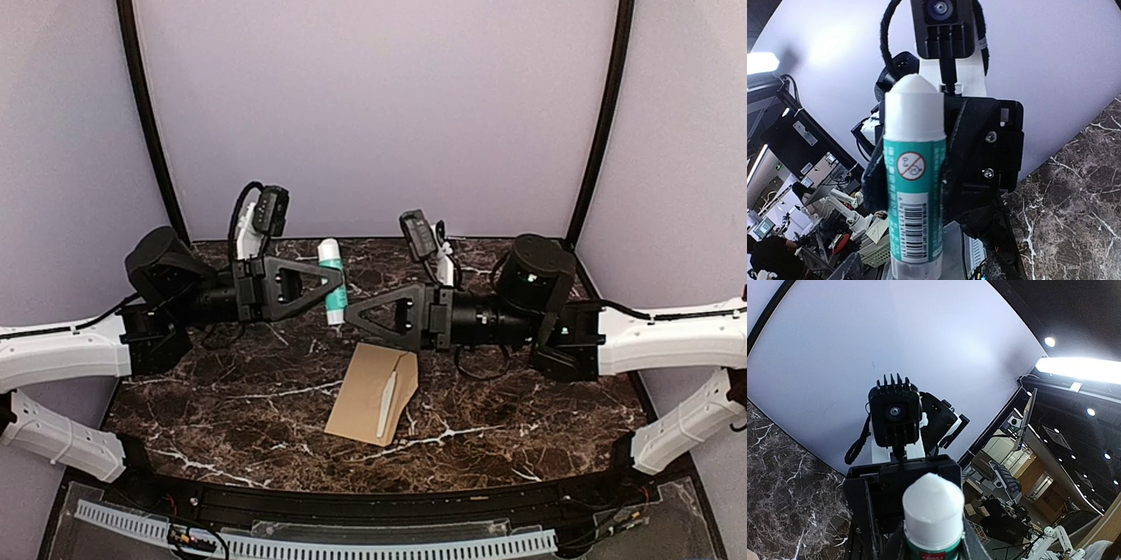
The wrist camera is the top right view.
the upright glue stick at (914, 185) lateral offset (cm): left: 0.3
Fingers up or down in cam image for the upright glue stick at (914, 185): up
